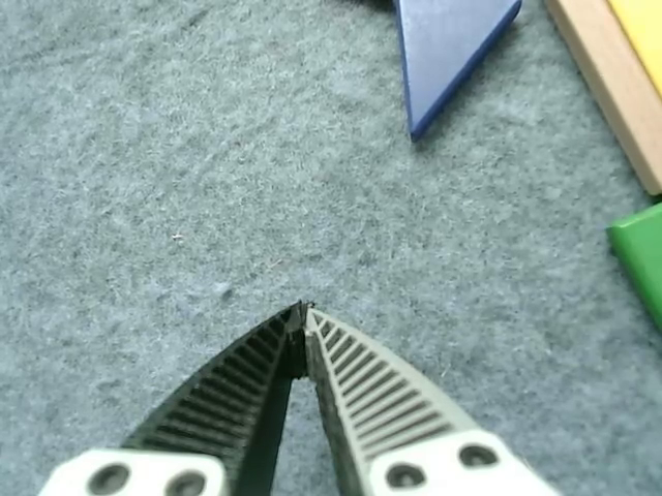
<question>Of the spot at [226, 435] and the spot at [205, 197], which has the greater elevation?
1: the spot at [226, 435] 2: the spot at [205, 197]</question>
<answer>1</answer>
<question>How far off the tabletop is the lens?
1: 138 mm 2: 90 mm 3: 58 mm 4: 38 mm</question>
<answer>1</answer>
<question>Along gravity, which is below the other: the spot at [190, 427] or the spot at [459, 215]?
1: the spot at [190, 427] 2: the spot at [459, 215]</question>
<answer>2</answer>
